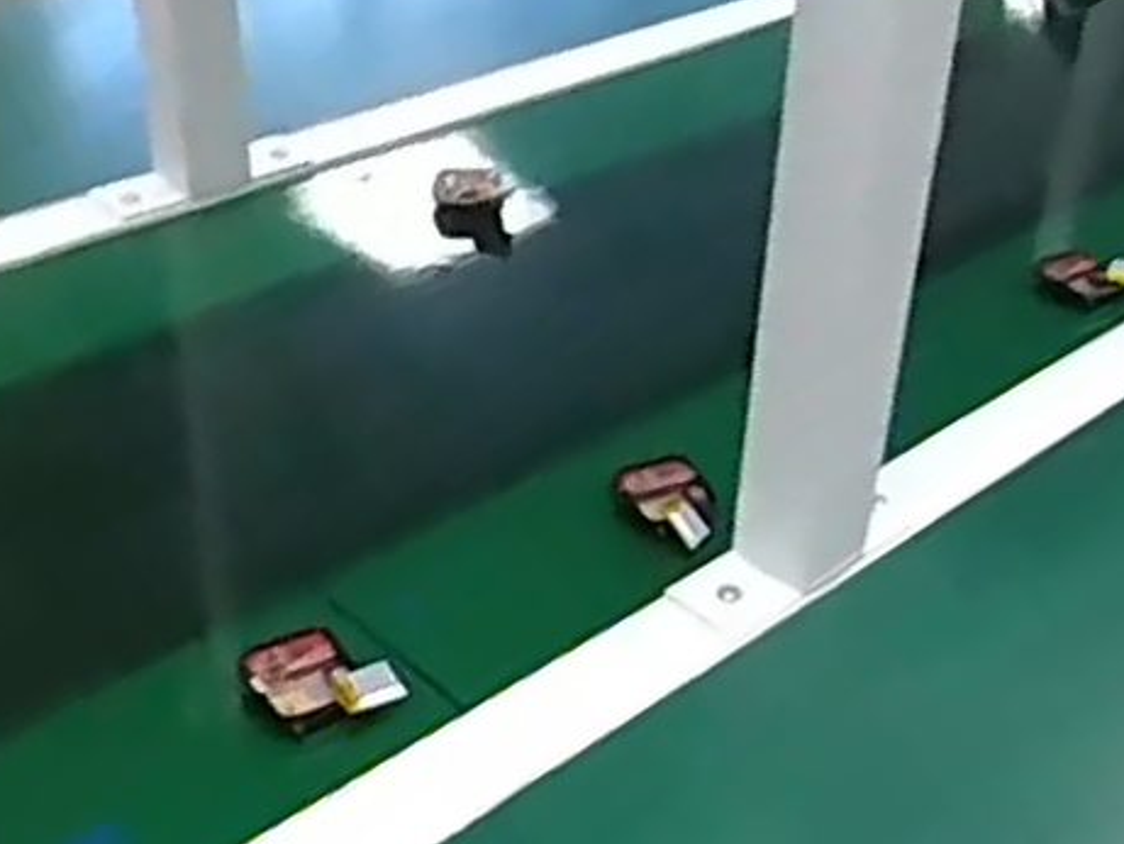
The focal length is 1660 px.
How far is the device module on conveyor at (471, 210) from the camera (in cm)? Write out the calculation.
Edges: (481, 166), (481, 253)
Physical span ≈ 4.9 cm
Apparent span = 253 − 166 = 87 px
Depth = focal length × physical span / apparent span = 1660 × 4.9 / 87 = 93.5 cm
